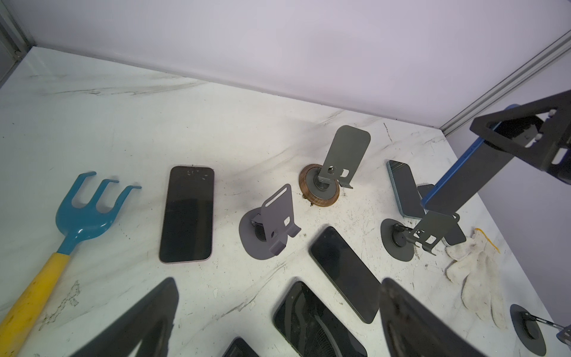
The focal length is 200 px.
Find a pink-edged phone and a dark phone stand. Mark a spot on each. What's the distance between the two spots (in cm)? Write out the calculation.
Pink-edged phone: at (187, 214), depth ≈ 31.6 cm
Dark phone stand: at (398, 239), depth ≈ 42.4 cm
Offset across the image ≈ 40.3 cm
Depth offset = 42.4 - 31.6 = 10.8 cm
Total distance = sqrt(offset across the image^2 + depth offset^2) = sqrt(40.3^2 + 10.8^2) = 41.7 cm
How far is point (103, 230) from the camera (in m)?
0.263
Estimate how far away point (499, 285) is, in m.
0.459
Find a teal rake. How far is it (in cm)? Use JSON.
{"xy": [89, 209], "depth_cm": 26.8}
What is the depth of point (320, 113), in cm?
54.9
